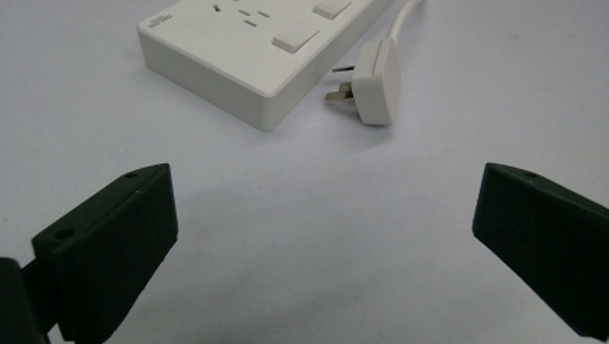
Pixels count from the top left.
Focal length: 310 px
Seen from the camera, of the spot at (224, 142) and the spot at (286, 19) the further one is the spot at (286, 19).
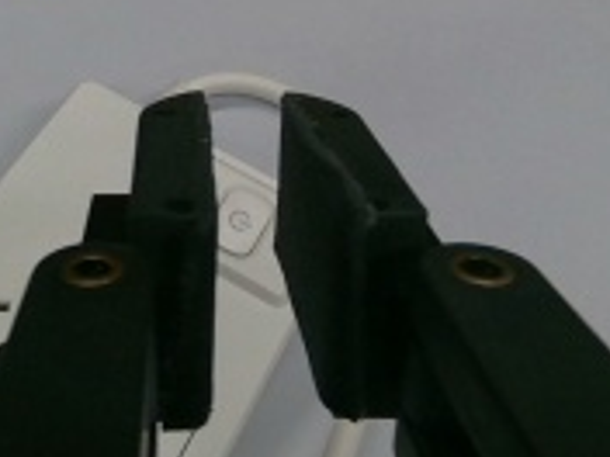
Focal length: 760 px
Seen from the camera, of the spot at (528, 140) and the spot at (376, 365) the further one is the spot at (528, 140).
